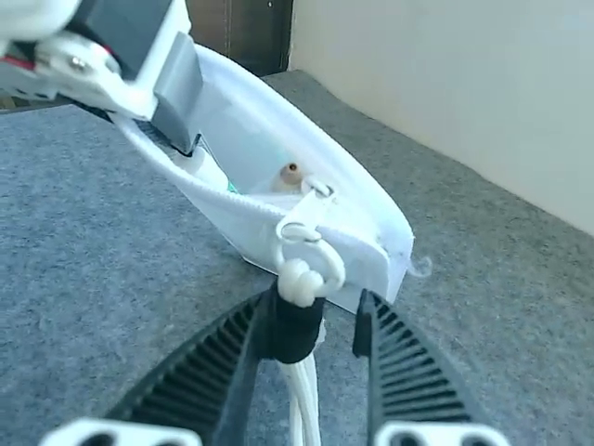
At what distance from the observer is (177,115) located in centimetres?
14.8

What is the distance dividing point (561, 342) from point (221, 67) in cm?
29.7

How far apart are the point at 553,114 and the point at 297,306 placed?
0.41 m

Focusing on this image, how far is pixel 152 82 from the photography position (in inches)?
5.11

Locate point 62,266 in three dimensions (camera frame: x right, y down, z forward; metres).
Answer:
(-0.185, 0.032, 0.317)

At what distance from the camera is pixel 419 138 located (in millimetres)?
549

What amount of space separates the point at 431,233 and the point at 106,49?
332 mm

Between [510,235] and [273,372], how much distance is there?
0.880 ft

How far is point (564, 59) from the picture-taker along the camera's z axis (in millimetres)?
389

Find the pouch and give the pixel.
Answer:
(362, 237)

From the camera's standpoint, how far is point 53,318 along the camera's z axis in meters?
0.28

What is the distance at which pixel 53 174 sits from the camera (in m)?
0.41

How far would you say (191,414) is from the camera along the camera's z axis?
0.08m

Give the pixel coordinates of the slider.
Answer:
(315, 194)

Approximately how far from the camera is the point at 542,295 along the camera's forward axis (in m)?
0.34

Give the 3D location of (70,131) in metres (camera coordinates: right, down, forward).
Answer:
(-0.274, -0.106, 0.484)

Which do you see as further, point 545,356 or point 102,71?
point 545,356

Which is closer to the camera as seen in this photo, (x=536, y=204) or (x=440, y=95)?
(x=536, y=204)

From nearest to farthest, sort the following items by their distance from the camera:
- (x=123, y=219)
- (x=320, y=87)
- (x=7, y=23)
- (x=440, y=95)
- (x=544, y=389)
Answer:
(x=7, y=23) < (x=544, y=389) < (x=123, y=219) < (x=440, y=95) < (x=320, y=87)
